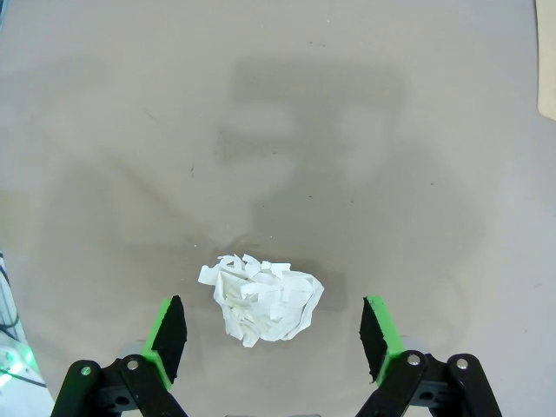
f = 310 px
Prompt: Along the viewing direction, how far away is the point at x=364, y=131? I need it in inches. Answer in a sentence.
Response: Its depth is about 5.4 inches.

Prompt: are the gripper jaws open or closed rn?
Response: The gripper jaws are open.

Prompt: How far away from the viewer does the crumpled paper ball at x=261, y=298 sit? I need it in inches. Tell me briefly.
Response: Roughly 5.0 inches.

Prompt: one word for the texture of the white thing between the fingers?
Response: Crumpled

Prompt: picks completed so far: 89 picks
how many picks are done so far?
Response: 89 picks

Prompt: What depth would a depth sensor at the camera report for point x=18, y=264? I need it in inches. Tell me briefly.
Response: 6.7 inches, roughly.

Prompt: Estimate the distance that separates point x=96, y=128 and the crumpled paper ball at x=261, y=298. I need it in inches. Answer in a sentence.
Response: I get 4.7 inches.

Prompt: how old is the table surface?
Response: can't tell from the photo

